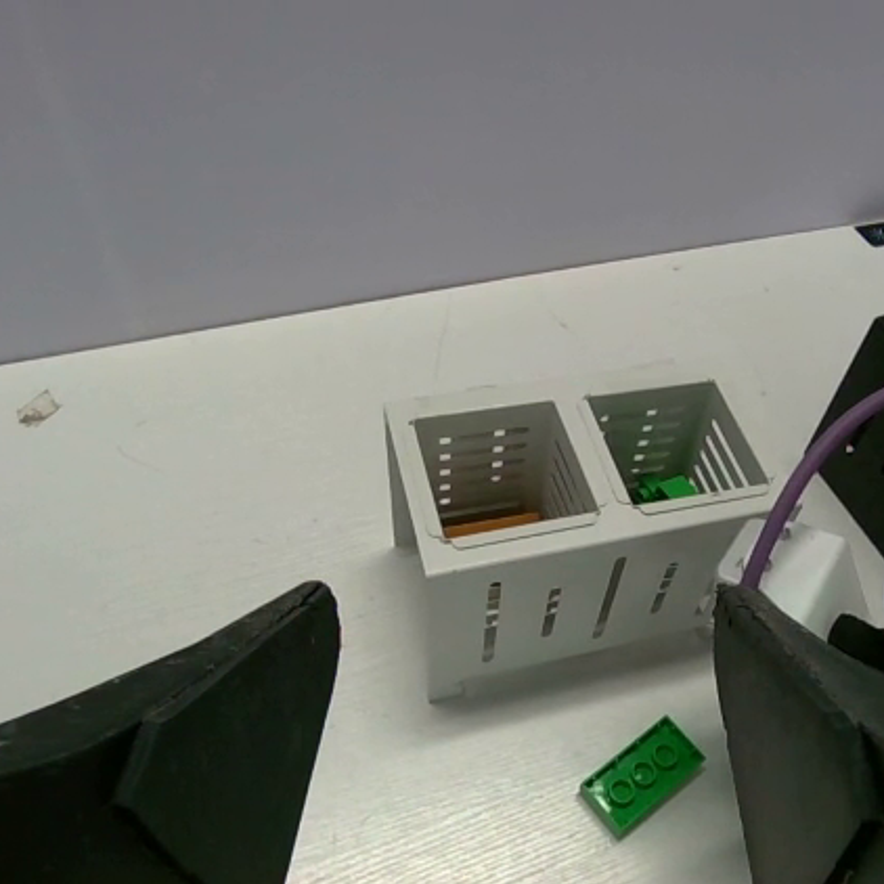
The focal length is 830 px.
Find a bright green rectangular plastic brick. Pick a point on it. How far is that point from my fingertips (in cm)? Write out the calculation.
Where the fingertips would meet: pixel (522, 603), depth ≈ 14.9 cm
Bright green rectangular plastic brick: pixel (658, 763), depth ≈ 44.0 cm
Forward = object depth - fingertip depth = 44.0 - 14.9 = 29.1 cm
Right of the fingertips ≈ 6.3 cm
Down from the fingertips ≈ 11.9 cm
Total distance = √(forward² + right² + down²) = √(29.1² + 6.3² + 11.9²) = 32.1 cm
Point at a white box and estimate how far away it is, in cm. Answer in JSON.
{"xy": [612, 570], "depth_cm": 40.1}
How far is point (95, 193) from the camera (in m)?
0.506
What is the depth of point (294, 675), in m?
0.126
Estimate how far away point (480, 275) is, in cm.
67.3
